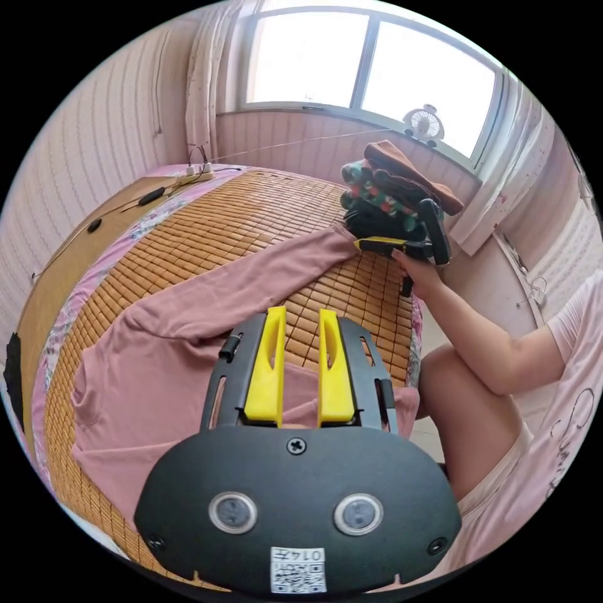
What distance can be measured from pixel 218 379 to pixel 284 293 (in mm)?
270

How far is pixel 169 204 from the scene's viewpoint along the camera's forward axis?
51.0 cm

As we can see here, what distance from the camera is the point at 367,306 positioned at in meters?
0.349

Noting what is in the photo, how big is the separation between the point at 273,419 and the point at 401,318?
1.180ft

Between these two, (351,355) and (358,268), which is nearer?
(351,355)

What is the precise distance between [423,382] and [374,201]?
1.425ft

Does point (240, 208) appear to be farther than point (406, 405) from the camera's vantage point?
Yes

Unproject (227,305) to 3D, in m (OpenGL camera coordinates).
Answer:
(-0.140, 0.004, -0.308)

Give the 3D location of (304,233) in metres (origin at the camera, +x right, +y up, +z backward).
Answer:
(0.004, 0.199, -0.454)

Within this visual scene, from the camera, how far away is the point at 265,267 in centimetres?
36.2

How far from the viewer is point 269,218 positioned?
1.573 feet

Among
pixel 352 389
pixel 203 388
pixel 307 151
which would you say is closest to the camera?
pixel 352 389

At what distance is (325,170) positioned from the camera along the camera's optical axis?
1010 mm

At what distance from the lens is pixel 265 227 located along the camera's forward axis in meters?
0.456

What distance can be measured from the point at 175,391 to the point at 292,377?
19.4cm

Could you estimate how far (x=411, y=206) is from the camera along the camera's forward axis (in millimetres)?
330

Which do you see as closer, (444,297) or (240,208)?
(444,297)

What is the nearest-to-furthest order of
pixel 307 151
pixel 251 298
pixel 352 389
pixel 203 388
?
pixel 352 389 < pixel 203 388 < pixel 251 298 < pixel 307 151

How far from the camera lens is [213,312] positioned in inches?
11.72

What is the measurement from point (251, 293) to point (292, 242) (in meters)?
0.170

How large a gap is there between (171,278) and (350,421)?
0.432 meters

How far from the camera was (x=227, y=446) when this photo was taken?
43 mm

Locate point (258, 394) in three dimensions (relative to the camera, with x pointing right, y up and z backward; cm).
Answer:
(-1.8, -3.5, -6.7)
